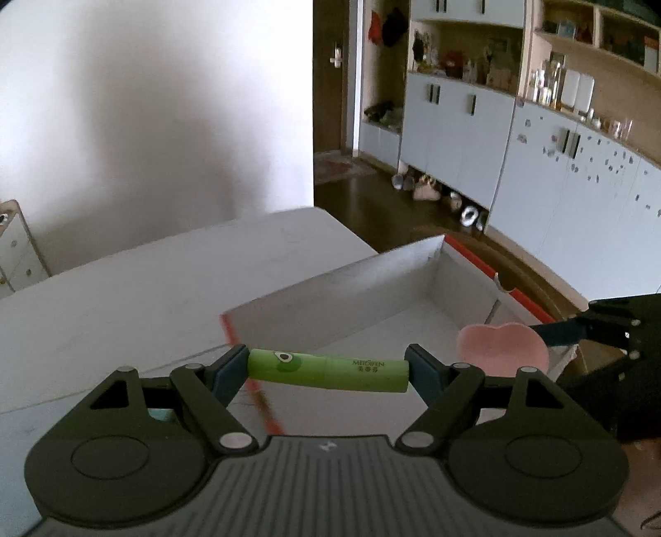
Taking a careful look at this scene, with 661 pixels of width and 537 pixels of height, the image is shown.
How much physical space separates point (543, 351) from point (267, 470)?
252mm

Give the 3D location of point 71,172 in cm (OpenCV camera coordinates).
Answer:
(-90.7, -35.3, 76.3)

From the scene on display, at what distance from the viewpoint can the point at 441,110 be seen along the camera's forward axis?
188.2cm

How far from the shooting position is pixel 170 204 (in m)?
1.043

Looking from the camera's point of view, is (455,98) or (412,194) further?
(412,194)

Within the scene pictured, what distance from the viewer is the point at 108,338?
305mm

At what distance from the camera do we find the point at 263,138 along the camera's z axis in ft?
3.391

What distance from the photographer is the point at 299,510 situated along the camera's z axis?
40mm

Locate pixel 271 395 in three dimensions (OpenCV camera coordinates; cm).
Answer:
(-5.1, 11.2, 26.2)

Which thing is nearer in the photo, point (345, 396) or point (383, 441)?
point (383, 441)

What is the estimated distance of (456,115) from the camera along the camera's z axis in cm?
179.1

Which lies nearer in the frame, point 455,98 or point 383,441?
point 383,441

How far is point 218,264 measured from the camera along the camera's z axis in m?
0.419

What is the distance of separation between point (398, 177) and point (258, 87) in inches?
68.84

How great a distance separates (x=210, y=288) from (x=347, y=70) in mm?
2920

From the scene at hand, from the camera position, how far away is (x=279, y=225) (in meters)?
0.496

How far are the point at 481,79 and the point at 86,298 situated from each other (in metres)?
2.518

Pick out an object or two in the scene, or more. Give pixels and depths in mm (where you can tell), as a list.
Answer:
- green tube (328, 368): 122 mm
- pink dish (501, 349)
- white table (165, 280): 391 mm
